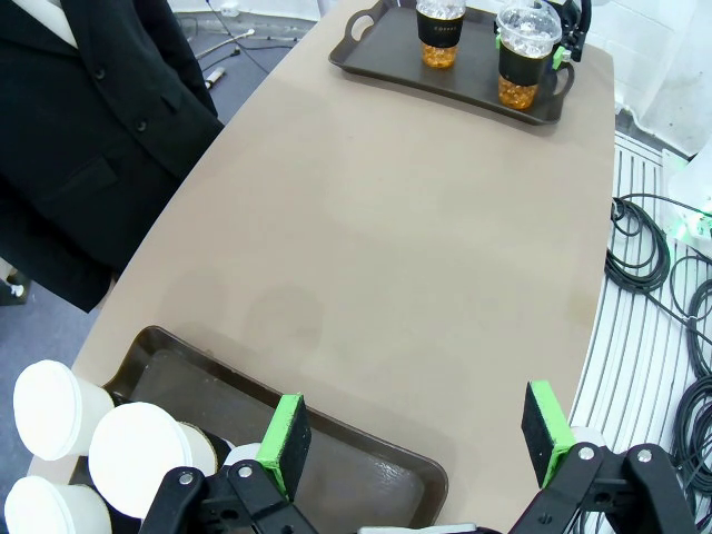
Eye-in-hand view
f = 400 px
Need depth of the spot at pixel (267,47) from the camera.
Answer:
Roughly 84.4 in
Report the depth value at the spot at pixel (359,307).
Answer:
Roughly 18.0 in
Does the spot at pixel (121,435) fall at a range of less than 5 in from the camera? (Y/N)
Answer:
N
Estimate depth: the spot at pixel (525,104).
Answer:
Roughly 21.4 in
